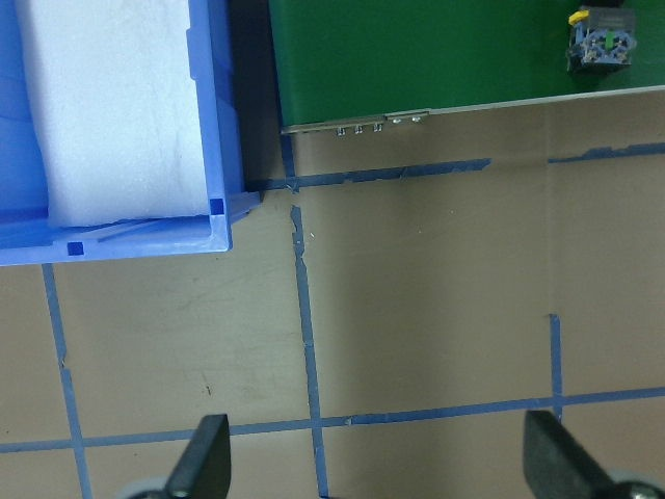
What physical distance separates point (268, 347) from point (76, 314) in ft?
0.61

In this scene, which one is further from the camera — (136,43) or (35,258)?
(136,43)

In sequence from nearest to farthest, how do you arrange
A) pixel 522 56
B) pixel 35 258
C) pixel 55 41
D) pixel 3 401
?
pixel 35 258 → pixel 522 56 → pixel 55 41 → pixel 3 401

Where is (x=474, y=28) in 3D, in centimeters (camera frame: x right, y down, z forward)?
(10.4, -16.6, 35.9)

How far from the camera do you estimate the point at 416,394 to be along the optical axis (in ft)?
1.56

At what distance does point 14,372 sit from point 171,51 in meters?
0.34

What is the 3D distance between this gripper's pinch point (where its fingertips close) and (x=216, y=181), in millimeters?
200

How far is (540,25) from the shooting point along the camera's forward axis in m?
0.36

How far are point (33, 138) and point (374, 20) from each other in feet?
0.98

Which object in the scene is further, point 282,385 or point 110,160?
point 282,385

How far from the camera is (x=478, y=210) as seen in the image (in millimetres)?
451

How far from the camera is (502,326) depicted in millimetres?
467

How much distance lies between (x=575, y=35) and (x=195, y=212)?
1.086 ft

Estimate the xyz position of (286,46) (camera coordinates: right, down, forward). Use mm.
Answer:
(-37, -153, 359)

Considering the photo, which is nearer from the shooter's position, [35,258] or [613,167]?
[35,258]

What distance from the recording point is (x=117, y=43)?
0.40 m

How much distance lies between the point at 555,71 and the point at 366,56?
144 mm

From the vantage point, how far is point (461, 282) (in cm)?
46.0

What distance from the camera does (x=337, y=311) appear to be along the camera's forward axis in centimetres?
46.4

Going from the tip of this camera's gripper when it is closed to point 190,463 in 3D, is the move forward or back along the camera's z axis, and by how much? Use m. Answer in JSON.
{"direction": "back", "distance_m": 0.043}

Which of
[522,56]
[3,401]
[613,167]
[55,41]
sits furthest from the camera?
[3,401]

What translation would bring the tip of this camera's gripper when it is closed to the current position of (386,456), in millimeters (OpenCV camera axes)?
(39, 150, 326)

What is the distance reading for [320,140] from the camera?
0.44m

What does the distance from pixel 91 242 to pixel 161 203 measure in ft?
0.35

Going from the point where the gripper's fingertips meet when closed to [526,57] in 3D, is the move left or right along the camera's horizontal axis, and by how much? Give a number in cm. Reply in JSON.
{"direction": "right", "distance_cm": 13.2}

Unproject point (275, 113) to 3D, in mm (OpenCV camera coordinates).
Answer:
(-54, -124, 436)

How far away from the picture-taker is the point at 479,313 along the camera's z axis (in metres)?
0.47
